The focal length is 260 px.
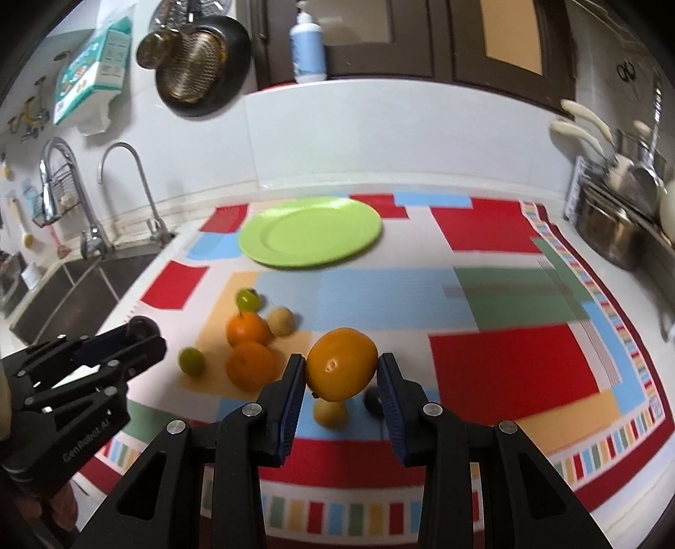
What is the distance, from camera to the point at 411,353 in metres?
0.22

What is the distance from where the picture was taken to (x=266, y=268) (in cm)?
33.8

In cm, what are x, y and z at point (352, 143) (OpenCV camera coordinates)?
(2.0, -27.1, 42.5)

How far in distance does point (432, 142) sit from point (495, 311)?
0.34 meters

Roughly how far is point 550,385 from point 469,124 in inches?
17.68

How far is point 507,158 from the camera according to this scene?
0.40 m

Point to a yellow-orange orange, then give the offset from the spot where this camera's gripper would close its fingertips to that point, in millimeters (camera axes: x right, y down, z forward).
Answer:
(341, 364), offset (-1, -6, -24)

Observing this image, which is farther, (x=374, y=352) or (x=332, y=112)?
(x=332, y=112)

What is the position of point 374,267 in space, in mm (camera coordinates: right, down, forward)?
(42, -29, 322)

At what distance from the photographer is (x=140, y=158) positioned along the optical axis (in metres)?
0.42

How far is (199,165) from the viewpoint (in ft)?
1.49

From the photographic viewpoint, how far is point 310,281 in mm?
308

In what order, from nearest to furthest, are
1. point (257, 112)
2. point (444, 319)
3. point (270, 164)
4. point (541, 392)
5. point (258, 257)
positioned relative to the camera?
point (541, 392)
point (444, 319)
point (258, 257)
point (257, 112)
point (270, 164)

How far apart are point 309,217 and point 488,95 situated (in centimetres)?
42.0

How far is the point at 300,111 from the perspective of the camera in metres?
0.39

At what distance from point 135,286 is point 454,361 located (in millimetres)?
472

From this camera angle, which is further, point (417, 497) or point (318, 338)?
point (318, 338)

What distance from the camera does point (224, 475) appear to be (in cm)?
4.4
